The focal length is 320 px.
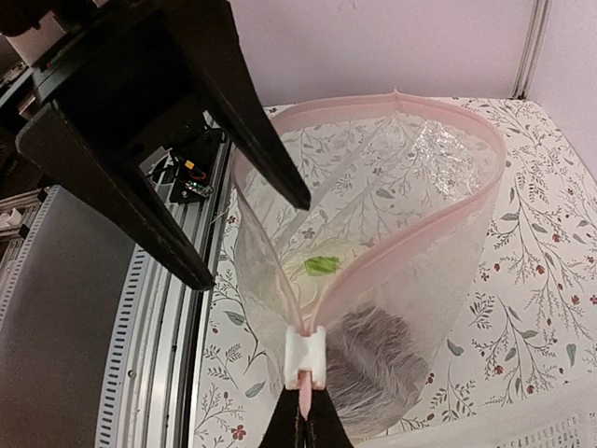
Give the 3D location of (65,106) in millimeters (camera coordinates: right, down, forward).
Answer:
(-79, -39, 83)

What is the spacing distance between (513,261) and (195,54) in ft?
1.51

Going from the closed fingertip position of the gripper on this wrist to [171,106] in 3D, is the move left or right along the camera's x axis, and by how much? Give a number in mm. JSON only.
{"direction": "left", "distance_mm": 56}

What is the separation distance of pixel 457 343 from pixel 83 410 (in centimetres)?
51.8

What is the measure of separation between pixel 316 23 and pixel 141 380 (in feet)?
2.29

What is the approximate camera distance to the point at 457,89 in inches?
26.26

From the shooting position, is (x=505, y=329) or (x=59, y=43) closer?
(x=59, y=43)

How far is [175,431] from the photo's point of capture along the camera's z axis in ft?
1.02

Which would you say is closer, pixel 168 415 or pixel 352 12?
pixel 168 415

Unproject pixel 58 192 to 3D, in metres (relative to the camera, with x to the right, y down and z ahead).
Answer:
(-0.604, -0.073, 0.635)

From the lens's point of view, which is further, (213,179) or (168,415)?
(213,179)

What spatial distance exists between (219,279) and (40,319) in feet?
1.22

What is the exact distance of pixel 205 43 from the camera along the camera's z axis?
8.5 centimetres

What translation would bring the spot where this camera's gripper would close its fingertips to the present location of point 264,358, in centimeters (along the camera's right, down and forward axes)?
(-4.4, 11.3, 26.7)

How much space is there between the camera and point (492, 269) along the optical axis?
1.251ft

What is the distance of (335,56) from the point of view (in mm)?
623

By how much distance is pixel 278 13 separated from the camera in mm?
546

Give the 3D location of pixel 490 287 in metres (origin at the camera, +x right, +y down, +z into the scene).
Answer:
(0.254, 0.088, 0.367)

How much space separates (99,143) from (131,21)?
4.4cm

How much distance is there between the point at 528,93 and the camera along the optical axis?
2.038 feet

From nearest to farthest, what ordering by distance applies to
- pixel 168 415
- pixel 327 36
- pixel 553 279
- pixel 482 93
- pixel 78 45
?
1. pixel 78 45
2. pixel 168 415
3. pixel 553 279
4. pixel 327 36
5. pixel 482 93

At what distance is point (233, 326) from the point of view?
39.2 centimetres

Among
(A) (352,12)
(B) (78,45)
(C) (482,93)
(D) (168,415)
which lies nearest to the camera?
(B) (78,45)

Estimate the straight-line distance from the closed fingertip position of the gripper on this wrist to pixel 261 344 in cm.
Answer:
29.9

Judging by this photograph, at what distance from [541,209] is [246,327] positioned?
0.49m

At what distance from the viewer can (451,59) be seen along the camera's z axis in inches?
23.85

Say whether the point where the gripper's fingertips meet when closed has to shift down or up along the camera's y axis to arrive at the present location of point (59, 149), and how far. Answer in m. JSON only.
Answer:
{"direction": "up", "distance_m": 0.074}
